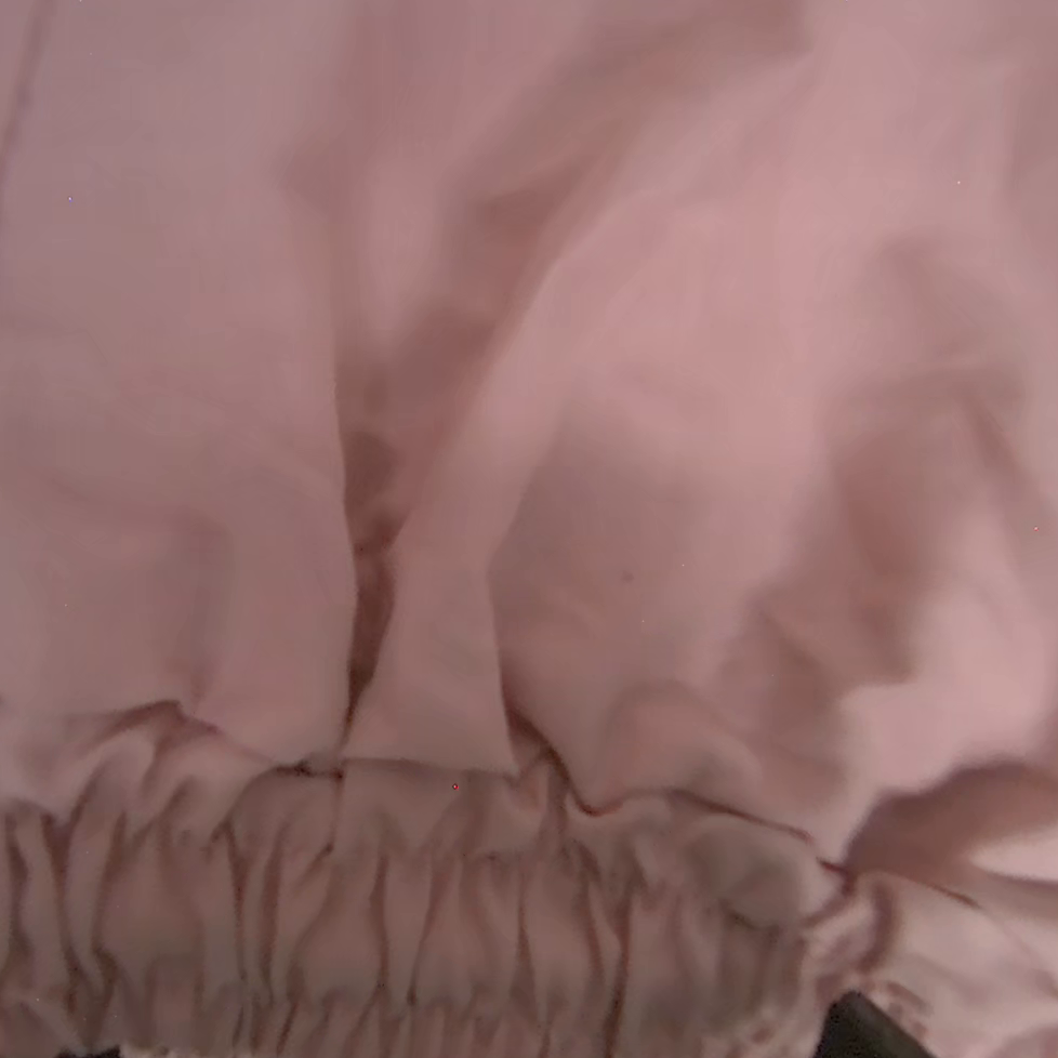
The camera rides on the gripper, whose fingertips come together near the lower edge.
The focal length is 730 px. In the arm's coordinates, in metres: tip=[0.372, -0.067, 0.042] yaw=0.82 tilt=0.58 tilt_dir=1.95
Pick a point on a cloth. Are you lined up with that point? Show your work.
Cloth: at (500, 533)
Where the gripper would land: (439, 1005)
Error right in the picture: about 0.009 m
Error up in the picture: about 0.063 m
Picture right, in the arm's axes = (cos(yaw), sin(yaw)) = (cos(0.82), sin(0.82)) = (0.682, 0.731)
Picture up, in the arm's axes = (-sin(yaw), cos(yaw)) = (-0.731, 0.682)
Move = error right * picture right + error up * picture up = 0.009 * (0.682, 0.731) + 0.063 * (-0.731, 0.682) = (-0.040, 0.050) m
Goal = tip + move = (0.372, -0.067) + (-0.040, 0.050) = (0.332, -0.017) m
Length of the move = sqrt((-0.040)^2 + 0.050^2) = 0.064 m
Lined up (within 0.02 m)? 0.064 >= 0.02, so no
